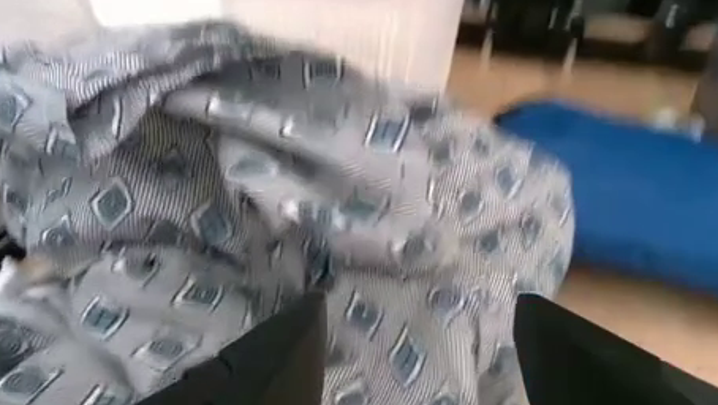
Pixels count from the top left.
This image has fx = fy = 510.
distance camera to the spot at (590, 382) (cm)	7.4
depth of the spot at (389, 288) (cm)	16.9
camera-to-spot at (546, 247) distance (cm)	19.8
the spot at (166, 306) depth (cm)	18.9
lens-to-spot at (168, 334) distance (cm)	18.5
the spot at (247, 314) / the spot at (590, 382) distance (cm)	13.9
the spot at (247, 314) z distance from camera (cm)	18.9
